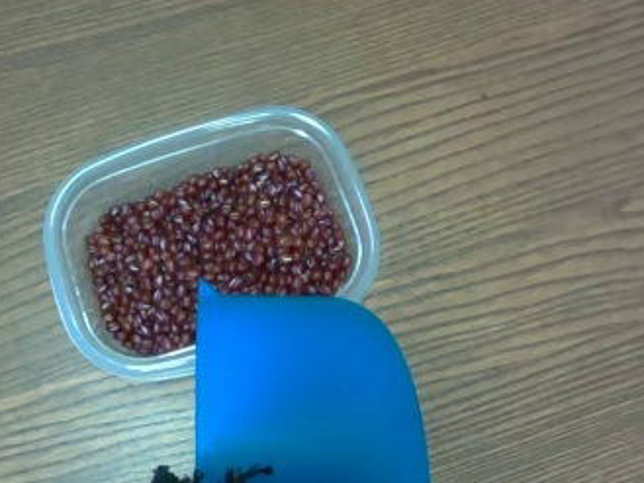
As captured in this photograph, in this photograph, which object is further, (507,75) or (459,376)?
(507,75)

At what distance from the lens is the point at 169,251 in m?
0.329

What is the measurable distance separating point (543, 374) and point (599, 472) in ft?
0.199

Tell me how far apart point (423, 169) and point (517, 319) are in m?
0.106

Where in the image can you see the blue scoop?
(312, 427)

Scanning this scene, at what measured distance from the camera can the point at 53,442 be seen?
33.9cm

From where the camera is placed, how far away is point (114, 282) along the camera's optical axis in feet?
1.075

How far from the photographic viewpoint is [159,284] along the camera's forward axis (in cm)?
32.2

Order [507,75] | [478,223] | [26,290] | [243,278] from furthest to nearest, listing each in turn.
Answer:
[507,75]
[478,223]
[26,290]
[243,278]

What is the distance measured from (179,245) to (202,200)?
3.0cm

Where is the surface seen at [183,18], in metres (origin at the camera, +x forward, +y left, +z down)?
(0.416, 0.092, -0.147)

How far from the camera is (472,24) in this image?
0.441m

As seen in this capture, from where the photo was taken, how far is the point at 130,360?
290 mm

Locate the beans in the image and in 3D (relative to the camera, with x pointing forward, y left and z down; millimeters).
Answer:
(222, 241), at (333, 53, 0)

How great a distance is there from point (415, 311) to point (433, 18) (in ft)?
0.638

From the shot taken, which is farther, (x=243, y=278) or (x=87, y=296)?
(x=243, y=278)

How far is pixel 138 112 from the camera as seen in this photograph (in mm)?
396

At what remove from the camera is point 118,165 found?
315 mm

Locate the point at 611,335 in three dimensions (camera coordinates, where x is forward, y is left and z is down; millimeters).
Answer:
(398, -166, 56)

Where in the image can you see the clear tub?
(61,241)
